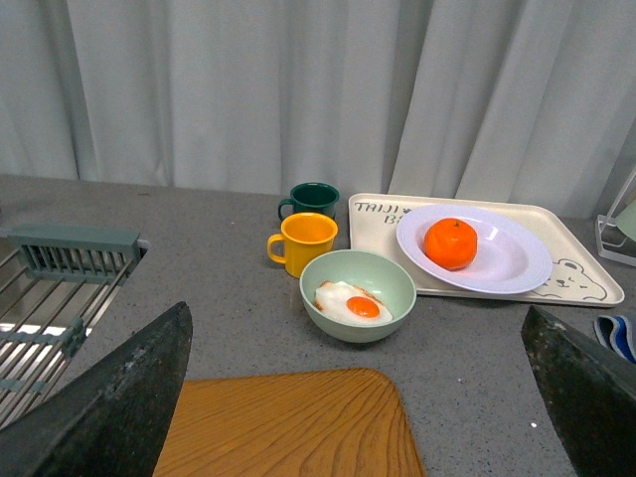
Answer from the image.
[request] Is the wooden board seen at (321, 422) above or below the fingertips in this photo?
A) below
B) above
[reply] A) below
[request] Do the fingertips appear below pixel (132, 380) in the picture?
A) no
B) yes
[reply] A) no
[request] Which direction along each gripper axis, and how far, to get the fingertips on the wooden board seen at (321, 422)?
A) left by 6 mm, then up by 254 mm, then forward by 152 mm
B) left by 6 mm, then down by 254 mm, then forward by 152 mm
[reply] B) left by 6 mm, then down by 254 mm, then forward by 152 mm
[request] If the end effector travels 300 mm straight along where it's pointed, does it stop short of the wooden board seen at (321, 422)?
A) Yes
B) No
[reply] B) No
